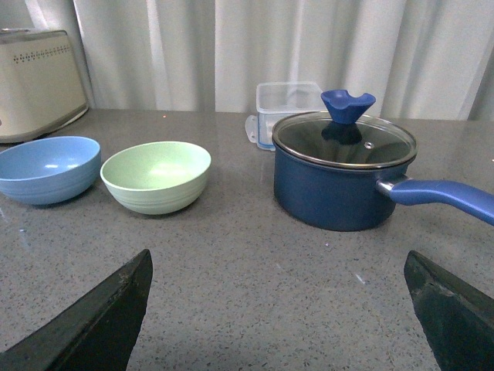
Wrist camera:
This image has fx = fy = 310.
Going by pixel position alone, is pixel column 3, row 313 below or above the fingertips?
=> Below.
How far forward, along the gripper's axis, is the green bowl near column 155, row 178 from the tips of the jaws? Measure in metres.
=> 0.303 metres.
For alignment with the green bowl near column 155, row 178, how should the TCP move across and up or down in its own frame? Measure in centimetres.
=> Left: 13.7 centimetres and down: 13.2 centimetres.
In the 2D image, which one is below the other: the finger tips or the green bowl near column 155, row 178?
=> The finger tips.
